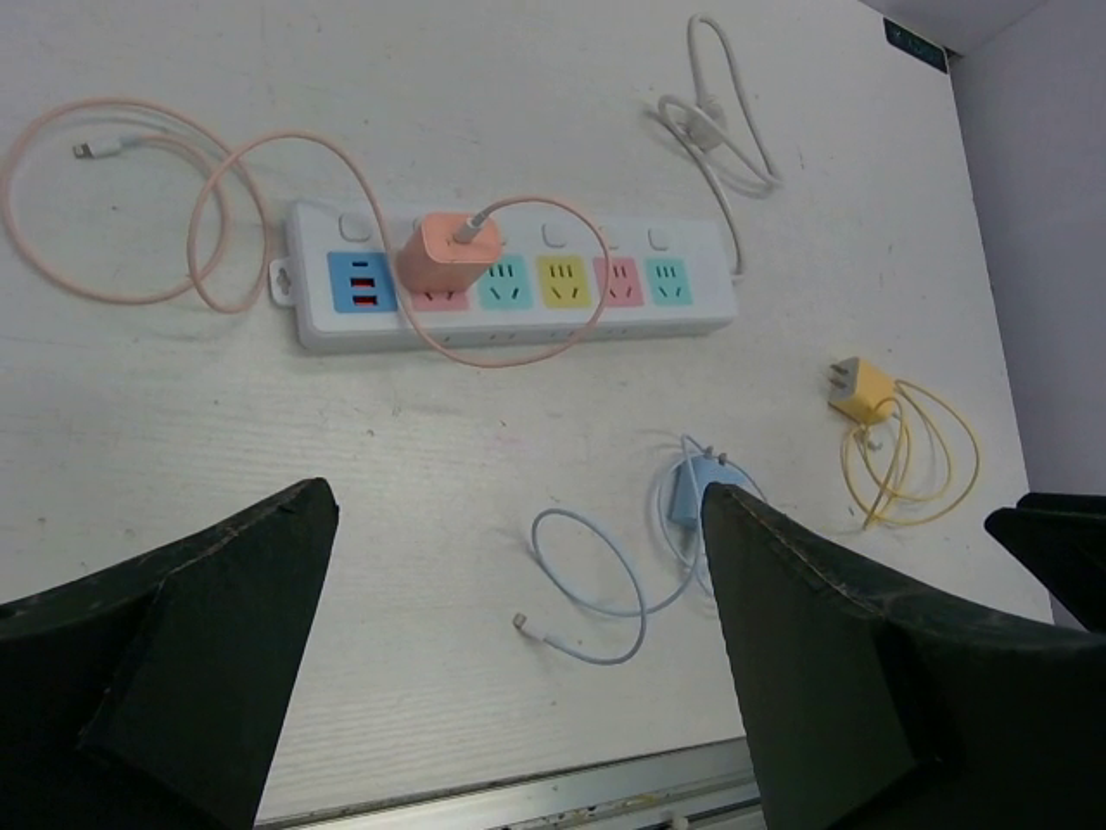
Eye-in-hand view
To grasp the yellow plug, the gripper must open about 6cm.
The yellow plug and the white power strip differ in depth, and the closer of them is the white power strip.
As the crow flies, the white power strip @ (674, 289) to the yellow plug @ (861, 389) is 19cm.
